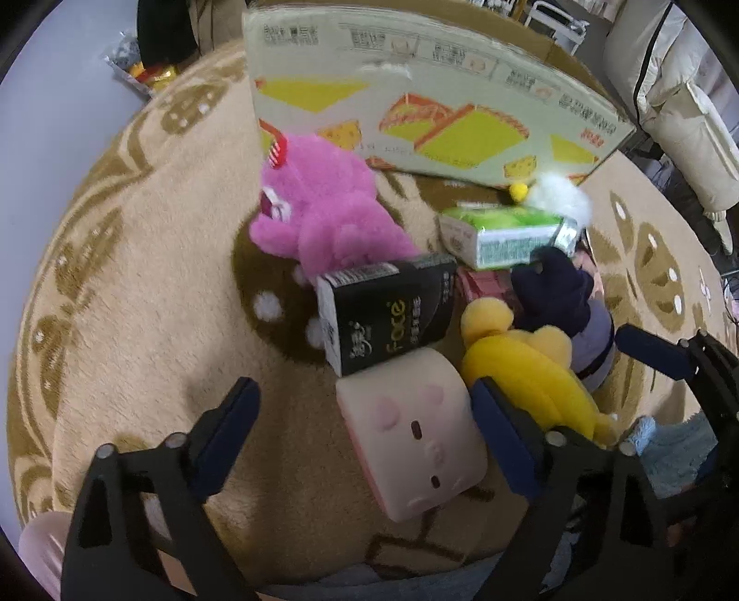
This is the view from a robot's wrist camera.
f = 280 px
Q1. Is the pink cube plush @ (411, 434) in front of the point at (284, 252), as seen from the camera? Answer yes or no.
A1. yes

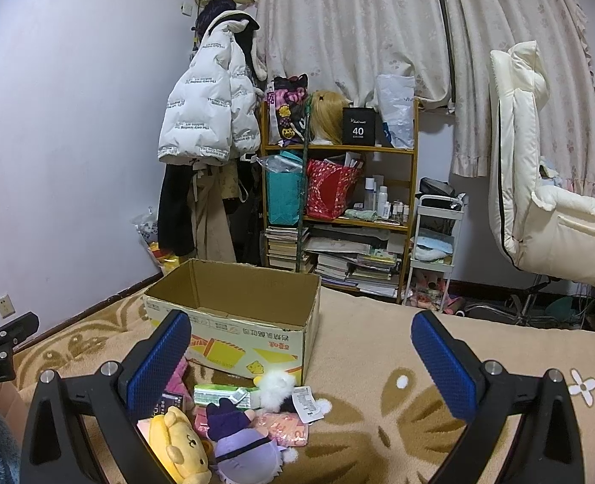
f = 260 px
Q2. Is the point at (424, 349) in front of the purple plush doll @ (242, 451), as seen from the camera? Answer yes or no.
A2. yes

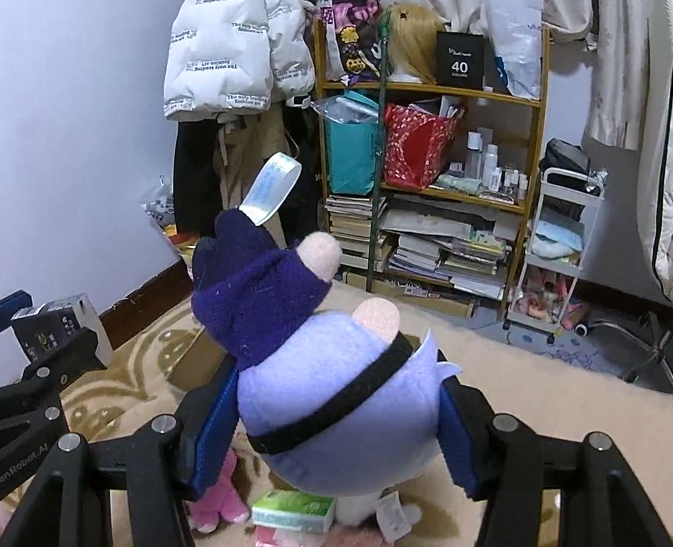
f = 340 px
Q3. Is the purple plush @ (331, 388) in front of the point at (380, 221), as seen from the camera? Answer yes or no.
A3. yes

